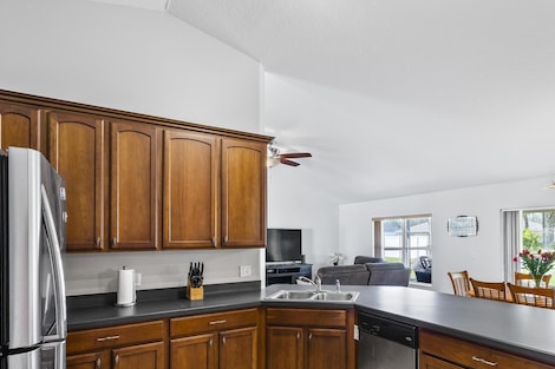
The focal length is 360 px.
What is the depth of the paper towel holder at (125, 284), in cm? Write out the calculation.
Opposite edges: (127, 267), (125, 307)
Physical size: about 31.5 cm
Size in pixels = sqrt((127 - 125)^2 + (307 - 267)^2) = 40 px
Depth = focal length * physical size / size in pixels = 360 * 31.5 / 40 = 283.5 cm
